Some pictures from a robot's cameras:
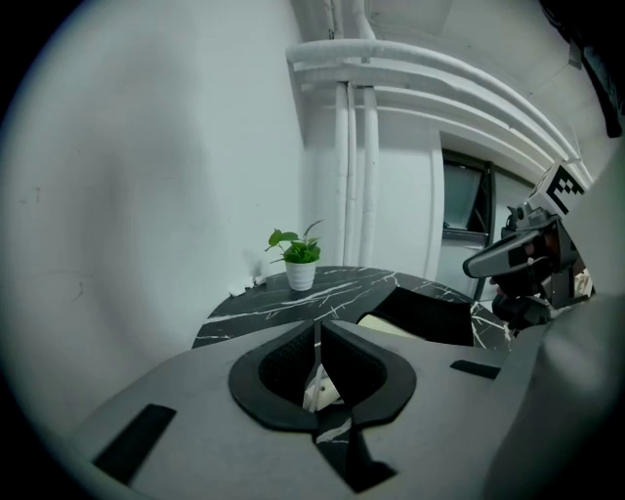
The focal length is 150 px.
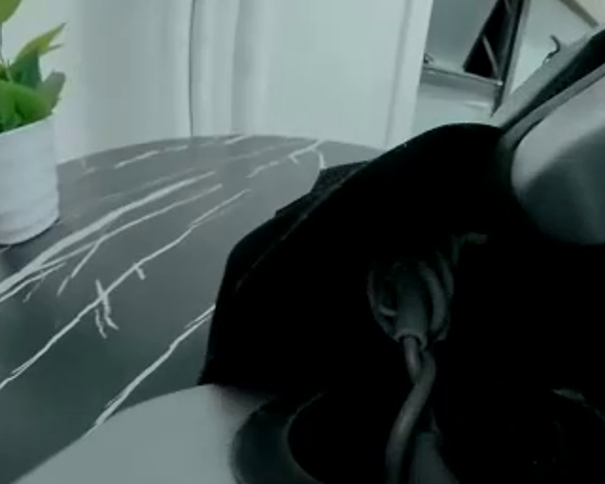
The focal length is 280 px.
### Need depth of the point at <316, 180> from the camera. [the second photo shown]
36.9 centimetres

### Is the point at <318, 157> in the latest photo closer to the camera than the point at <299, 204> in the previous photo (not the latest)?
yes

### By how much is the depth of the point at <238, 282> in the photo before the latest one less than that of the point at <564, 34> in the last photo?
70.5 centimetres

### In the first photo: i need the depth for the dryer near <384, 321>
21.0 centimetres

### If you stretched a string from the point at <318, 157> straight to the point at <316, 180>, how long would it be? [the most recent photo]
9.7 centimetres

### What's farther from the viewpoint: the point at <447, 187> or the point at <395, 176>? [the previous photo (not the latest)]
the point at <447, 187>

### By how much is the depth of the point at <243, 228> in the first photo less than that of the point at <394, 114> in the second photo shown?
54.5 centimetres

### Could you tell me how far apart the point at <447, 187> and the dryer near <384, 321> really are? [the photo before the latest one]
179.8 centimetres

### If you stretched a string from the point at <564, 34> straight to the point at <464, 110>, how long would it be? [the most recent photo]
115.9 centimetres

